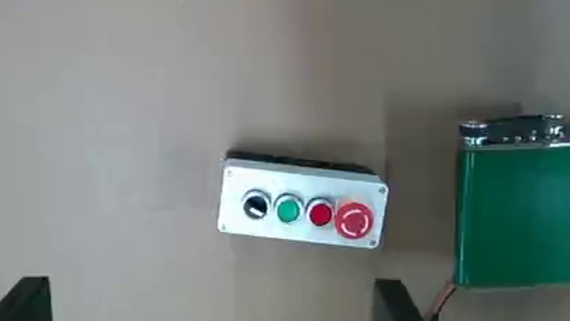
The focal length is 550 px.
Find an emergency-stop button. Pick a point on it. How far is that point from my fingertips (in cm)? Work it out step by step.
Where the fingertips would meet: pixel (216, 287), depth ~ 15.6 cm
Emergency-stop button: pixel (353, 221), depth ~ 54.9 cm
Forward = object depth - fingertip depth = 54.9 - 15.6 = 39.3 cm
Right of the fingertips ~ 11.7 cm
Down from the fingertips ~ 6.1 cm
Total distance = sqrt(forward**2 + right**2 + down**2) = sqrt(39.3**2 + 11.7**2 + 6.1**2) = 41.5 cm
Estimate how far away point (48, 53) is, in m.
0.599
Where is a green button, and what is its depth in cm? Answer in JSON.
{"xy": [288, 211], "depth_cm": 55.5}
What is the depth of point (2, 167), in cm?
61.9
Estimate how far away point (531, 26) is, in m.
0.606
